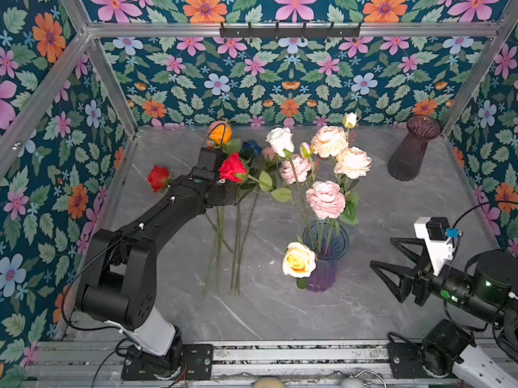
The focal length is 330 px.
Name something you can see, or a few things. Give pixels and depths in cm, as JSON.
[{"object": "dark purple glass vase", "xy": [405, 164], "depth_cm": 107.8}, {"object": "aluminium mounting rail", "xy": [347, 360], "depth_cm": 76.7}]
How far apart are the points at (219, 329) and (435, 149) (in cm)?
91.8
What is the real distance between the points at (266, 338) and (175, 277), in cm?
28.3
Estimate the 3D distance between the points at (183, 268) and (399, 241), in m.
0.566
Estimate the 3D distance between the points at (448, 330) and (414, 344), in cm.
10.4
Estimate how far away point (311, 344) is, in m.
0.777
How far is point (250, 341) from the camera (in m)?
0.792
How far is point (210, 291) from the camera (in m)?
0.859
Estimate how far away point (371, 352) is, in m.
0.766
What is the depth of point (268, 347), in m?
0.783
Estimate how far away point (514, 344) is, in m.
0.457
